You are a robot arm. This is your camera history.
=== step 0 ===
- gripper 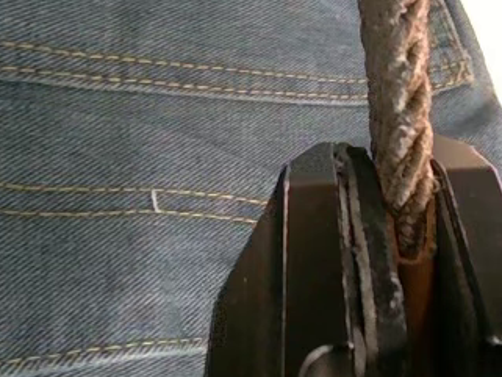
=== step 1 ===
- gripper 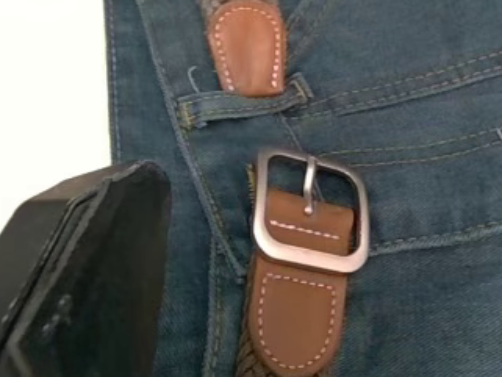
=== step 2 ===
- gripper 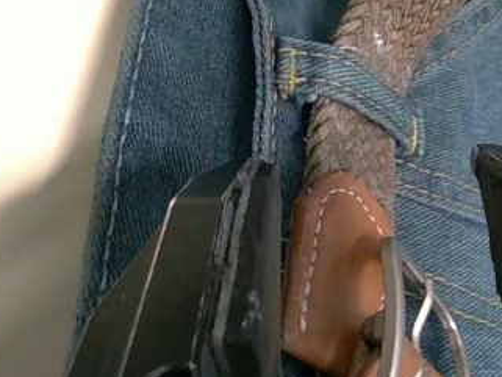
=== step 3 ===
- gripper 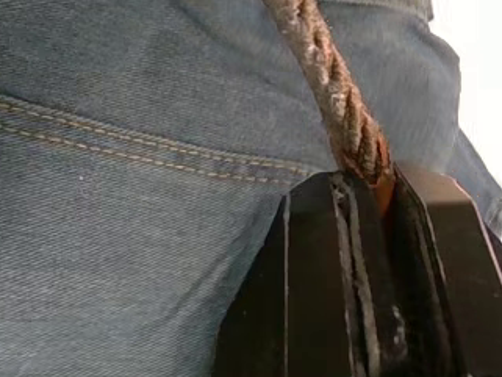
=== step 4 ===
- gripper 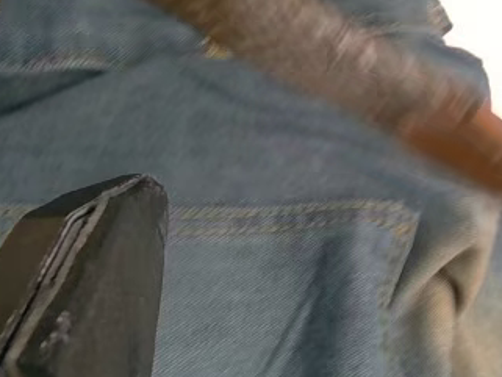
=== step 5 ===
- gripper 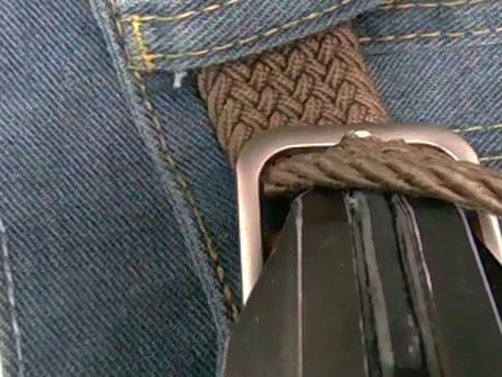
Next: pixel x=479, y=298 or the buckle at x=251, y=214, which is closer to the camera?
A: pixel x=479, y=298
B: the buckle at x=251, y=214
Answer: A
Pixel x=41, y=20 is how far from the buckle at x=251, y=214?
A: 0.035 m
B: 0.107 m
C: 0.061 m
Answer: C
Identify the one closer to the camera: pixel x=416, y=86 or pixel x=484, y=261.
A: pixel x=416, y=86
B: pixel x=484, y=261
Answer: B
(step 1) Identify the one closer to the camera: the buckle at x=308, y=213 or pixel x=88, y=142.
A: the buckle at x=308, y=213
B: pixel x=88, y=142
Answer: A
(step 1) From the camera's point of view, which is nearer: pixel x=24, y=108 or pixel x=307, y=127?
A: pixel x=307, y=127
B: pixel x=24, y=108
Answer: A
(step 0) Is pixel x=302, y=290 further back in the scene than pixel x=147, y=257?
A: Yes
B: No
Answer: B
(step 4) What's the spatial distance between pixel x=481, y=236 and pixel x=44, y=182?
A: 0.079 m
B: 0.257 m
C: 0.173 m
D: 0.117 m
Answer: C
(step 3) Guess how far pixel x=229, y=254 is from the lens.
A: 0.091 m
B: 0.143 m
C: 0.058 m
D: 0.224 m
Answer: D
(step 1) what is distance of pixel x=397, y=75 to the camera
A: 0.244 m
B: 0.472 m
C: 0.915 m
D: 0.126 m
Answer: A
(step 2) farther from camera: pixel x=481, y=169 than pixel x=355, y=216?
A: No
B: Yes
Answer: A
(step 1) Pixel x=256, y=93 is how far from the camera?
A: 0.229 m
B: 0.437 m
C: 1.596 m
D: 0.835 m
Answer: A
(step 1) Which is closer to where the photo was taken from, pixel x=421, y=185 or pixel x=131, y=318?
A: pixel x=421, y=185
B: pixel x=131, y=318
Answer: B
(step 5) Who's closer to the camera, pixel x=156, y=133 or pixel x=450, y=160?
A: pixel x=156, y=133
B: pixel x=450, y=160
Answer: B
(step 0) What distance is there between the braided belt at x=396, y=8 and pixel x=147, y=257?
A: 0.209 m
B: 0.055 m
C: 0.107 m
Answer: C
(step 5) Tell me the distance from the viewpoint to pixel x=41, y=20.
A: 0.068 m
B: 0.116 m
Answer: B
